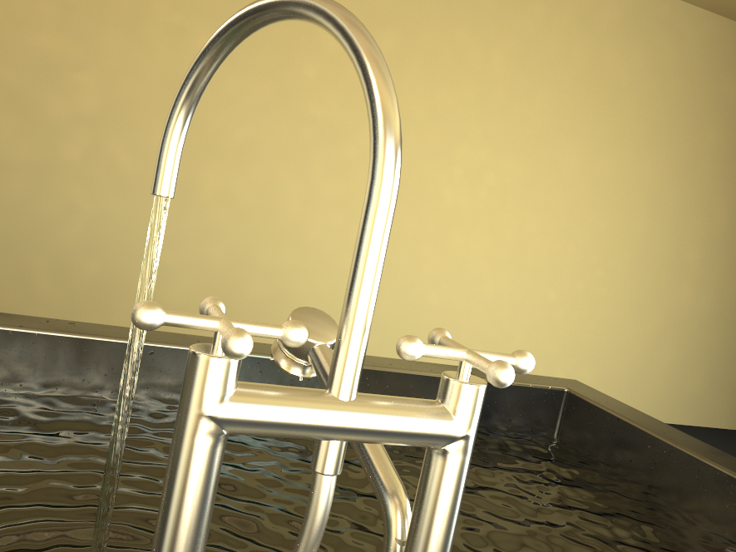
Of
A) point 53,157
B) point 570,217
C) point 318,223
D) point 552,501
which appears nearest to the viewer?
point 552,501

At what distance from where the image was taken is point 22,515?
34.3 inches

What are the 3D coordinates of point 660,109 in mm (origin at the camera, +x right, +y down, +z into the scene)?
(1825, -1040, 4555)

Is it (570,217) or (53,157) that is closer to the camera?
(53,157)

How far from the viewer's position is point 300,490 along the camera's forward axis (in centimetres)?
110

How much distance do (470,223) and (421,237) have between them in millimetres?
316

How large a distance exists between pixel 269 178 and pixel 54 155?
39.8 inches

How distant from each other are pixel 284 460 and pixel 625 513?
599 mm

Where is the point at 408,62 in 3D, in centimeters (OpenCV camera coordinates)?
(22, -114, 392)

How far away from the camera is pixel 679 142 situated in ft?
15.3

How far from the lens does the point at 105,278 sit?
3569 millimetres

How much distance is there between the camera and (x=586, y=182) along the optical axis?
4.45 m

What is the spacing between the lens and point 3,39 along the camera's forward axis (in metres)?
3.24

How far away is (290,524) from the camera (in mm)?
986

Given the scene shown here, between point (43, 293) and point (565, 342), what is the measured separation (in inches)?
118

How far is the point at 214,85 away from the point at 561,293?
7.83 feet

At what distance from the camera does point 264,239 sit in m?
3.81

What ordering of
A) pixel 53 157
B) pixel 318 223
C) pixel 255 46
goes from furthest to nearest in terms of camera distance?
pixel 318 223, pixel 255 46, pixel 53 157

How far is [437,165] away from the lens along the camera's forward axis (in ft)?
13.4

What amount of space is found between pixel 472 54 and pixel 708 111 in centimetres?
174

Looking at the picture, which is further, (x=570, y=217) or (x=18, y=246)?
(x=570, y=217)

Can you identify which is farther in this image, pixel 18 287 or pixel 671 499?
pixel 18 287

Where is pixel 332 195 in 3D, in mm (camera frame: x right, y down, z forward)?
(-189, -426, 3900)
